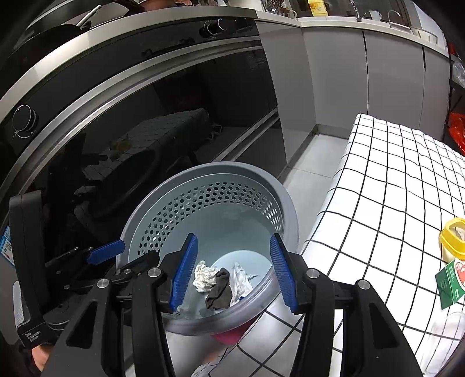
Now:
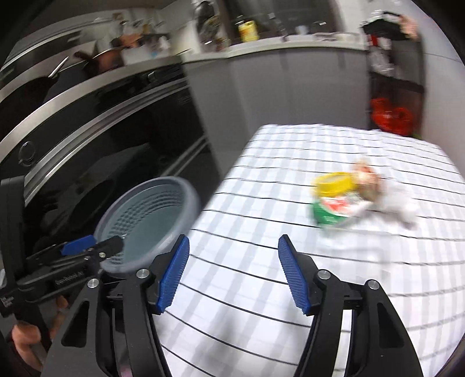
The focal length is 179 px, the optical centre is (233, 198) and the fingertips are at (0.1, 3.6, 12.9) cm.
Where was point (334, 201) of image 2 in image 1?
[463, 267]
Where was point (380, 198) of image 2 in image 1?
out of view
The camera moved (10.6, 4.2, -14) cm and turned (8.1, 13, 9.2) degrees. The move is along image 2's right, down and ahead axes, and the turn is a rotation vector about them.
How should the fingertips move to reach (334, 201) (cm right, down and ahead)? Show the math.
In image 1: (463, 267)
Lens distortion: too large to triangulate
Depth ≈ 23.3 cm
Right of the camera ≈ 14.7 cm
Down from the camera ≈ 0.4 cm
From the fingertips = (right, down, depth) - fingertips = (14.7, 0.4, 23.3) - (0.1, 3.6, 12.9) = (14.6, -3.2, 10.4) cm
If I closed now, would that point be between the fingertips? no
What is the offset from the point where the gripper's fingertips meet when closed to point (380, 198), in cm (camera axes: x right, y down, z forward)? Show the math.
In image 1: out of view, so can't triangulate
Depth ≈ 19.7 cm
Right of the camera ≈ 21.7 cm
Down from the camera ≈ 0.0 cm
From the fingertips = (right, down, depth) - fingertips = (21.7, 0.0, 19.7) - (0.1, 3.6, 12.9) = (21.6, -3.6, 6.8) cm
If I closed now, would that point be between the fingertips? no
